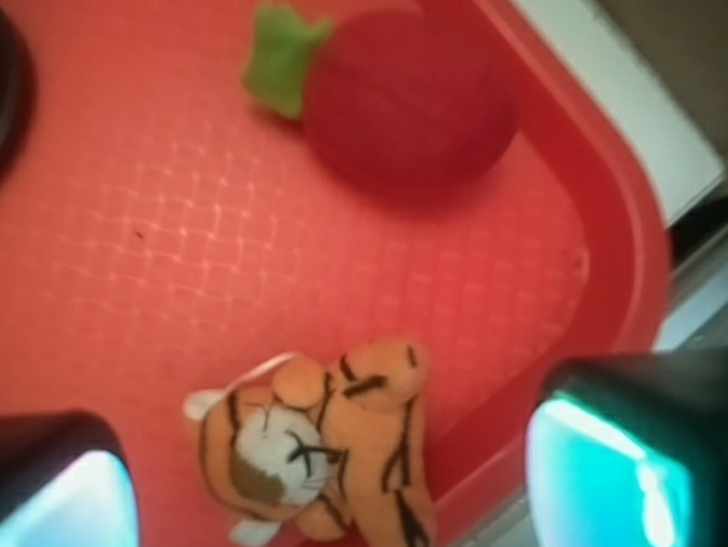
From where the camera stands, is the tiger at pixel (333, 448) or the spot at pixel (585, 66) closer? Don't guess: give "missing" if it isn't shown.
the tiger at pixel (333, 448)
